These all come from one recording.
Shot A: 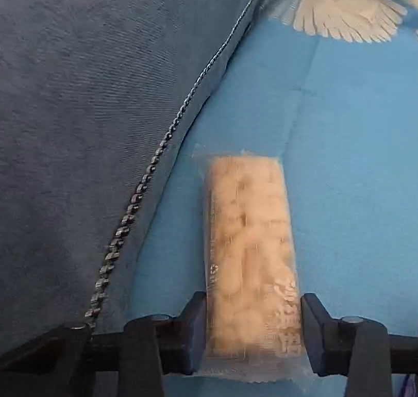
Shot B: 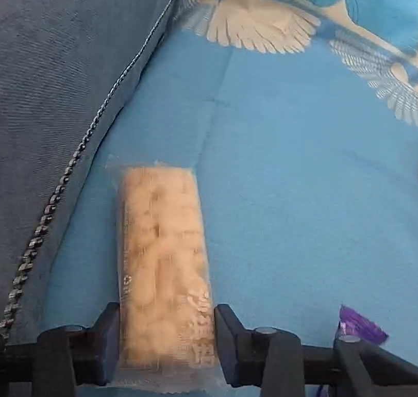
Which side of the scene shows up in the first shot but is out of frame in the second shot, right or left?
Left
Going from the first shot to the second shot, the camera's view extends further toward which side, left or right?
Right
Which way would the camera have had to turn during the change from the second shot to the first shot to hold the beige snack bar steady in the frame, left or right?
Right
